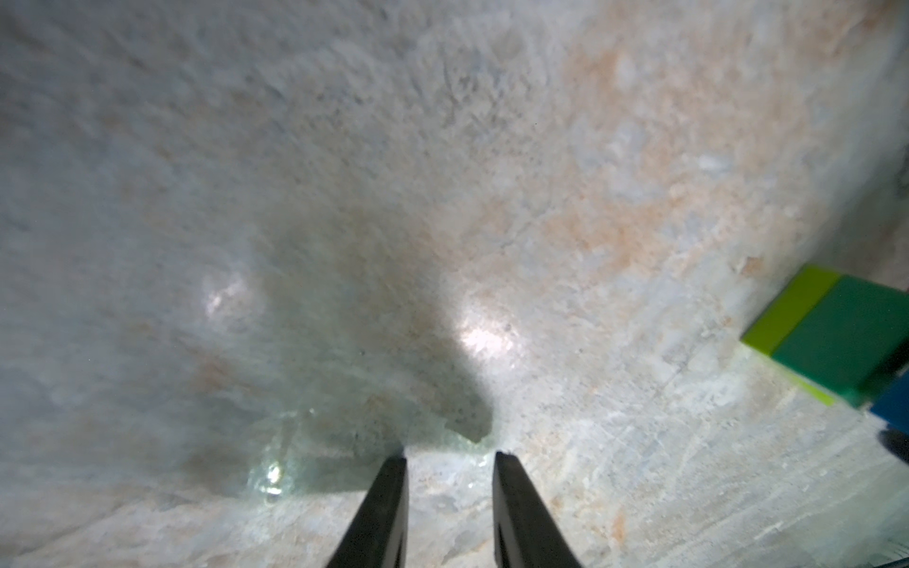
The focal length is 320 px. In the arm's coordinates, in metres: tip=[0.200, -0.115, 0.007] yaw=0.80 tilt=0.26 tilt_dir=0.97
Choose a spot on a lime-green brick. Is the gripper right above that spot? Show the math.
Lime-green brick: pixel (791, 306)
Spot straight below the gripper: (446, 458)
Offset right in the picture ~ 0.119 m
Offset up in the picture ~ 0.036 m
Picture right, in the arm's axes = (cos(yaw), sin(yaw)) = (cos(0.80), sin(0.80)) = (0.697, 0.717)
Picture up, in the arm's axes = (-sin(yaw), cos(yaw)) = (-0.717, 0.697)
Move = offset right * picture right + offset up * picture up = 0.119 * (0.697, 0.717) + 0.036 * (-0.717, 0.697) = (0.057, 0.110) m
Target = tip + move = (0.200, -0.115) + (0.057, 0.110) = (0.257, -0.005) m
Length of the move = sqrt(0.057**2 + 0.110**2) = 0.124 m
Lined up (within 0.02 m)? 0.124 >= 0.02, so no
